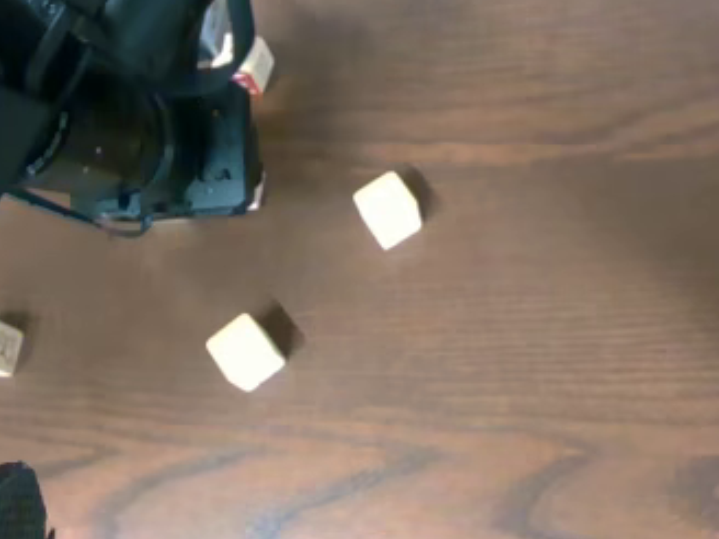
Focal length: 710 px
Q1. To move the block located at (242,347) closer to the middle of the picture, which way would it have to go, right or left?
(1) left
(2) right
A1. (2)

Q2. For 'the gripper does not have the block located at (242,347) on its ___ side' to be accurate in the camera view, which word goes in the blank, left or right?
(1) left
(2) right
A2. (2)

